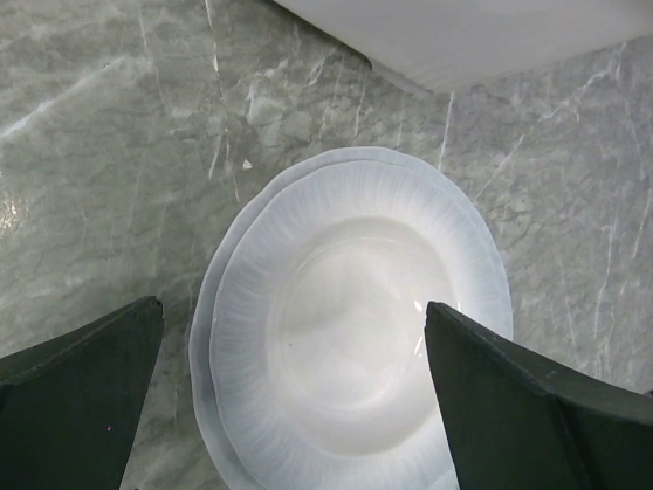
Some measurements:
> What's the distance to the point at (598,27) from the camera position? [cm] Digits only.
19.9
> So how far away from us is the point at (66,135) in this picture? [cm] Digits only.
20.6
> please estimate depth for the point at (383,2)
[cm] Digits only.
21.9
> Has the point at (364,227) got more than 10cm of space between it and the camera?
yep
